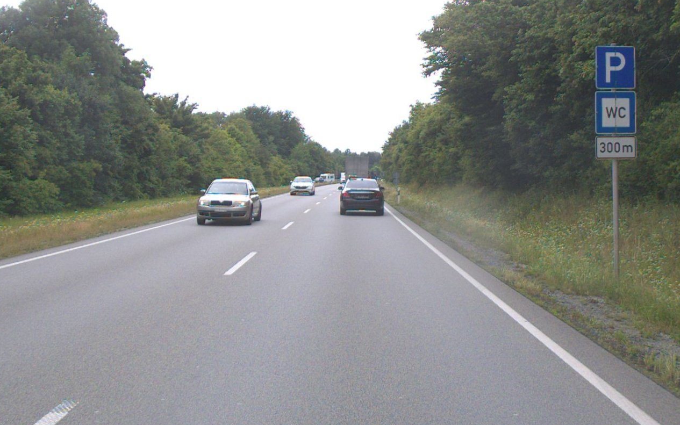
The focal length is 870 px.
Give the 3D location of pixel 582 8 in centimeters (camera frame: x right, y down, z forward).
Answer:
(631, -505, 2216)

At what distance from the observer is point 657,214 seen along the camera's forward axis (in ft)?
64.5

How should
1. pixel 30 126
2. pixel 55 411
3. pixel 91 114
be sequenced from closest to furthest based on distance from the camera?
1. pixel 55 411
2. pixel 30 126
3. pixel 91 114

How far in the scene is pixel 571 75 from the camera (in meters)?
25.3

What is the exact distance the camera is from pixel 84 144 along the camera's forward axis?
158ft

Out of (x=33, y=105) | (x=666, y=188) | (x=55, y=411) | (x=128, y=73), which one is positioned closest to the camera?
(x=55, y=411)

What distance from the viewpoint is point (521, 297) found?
37.0 feet

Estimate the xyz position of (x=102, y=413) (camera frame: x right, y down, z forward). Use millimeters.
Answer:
(-1552, 1258, 5804)

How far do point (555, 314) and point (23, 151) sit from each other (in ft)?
109

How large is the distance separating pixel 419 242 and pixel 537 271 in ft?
21.5

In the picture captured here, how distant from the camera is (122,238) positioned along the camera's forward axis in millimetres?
21626

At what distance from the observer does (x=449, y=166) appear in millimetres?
61777

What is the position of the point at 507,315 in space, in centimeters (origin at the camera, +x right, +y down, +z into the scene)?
(188, 111, 978)

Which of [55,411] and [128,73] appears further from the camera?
[128,73]

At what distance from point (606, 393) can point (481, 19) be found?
83.2 ft

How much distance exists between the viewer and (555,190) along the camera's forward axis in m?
31.0

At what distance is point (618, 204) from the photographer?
23.1 meters

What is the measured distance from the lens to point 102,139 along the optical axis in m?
51.1

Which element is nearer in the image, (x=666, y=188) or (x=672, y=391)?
(x=672, y=391)

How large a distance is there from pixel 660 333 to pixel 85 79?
4794 centimetres

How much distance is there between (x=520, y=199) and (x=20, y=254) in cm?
2158

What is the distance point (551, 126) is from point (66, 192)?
28.0m

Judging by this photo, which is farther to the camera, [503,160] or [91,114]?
[91,114]
